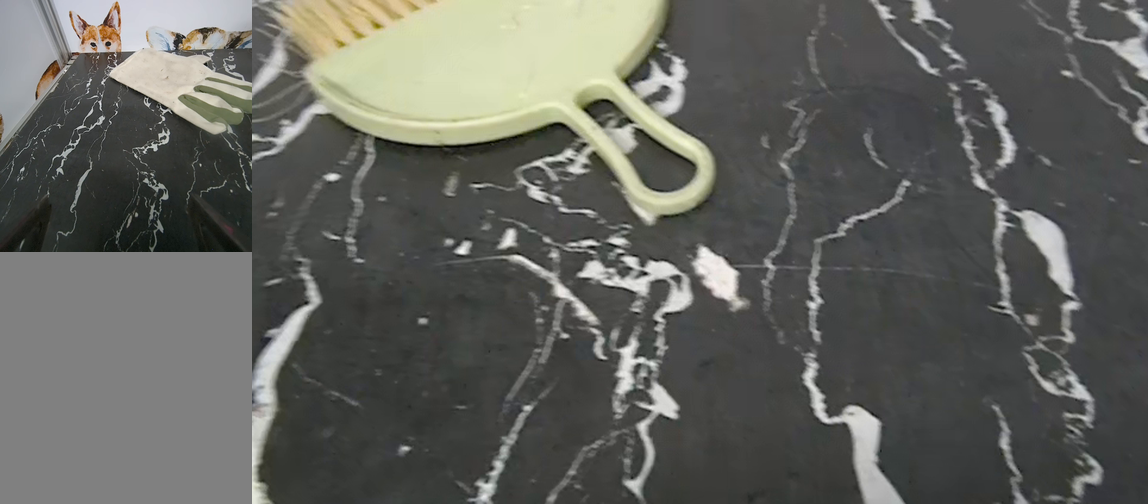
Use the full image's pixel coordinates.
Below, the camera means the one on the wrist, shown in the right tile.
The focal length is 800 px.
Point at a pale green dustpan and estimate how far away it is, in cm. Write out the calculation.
Pixel: (490, 36)
Endpoints: (382, 137), (666, 20)
Size in pixels = √((666 − 382)² + (137 − 20)²) = 307 px
True size ≈ 9.1 cm
Depth = focal length × true size / size in pixels = 800 × 9.1 / 307 = 23.7 cm
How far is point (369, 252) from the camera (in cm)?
21.8
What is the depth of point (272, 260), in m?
0.218
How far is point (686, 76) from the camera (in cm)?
25.3
